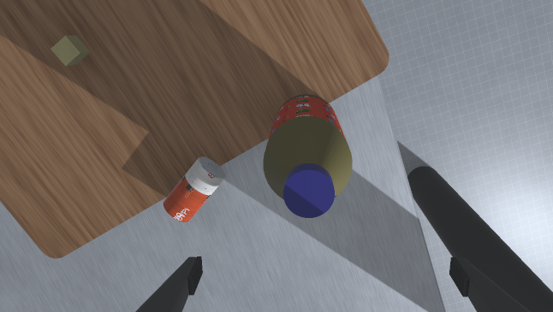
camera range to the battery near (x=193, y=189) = 42 cm
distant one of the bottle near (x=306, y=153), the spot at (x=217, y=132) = the spot at (x=217, y=132)
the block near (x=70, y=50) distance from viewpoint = 40 cm
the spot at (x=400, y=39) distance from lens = 104 cm
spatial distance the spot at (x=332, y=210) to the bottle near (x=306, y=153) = 20 cm
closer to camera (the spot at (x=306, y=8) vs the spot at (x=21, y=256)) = the spot at (x=306, y=8)
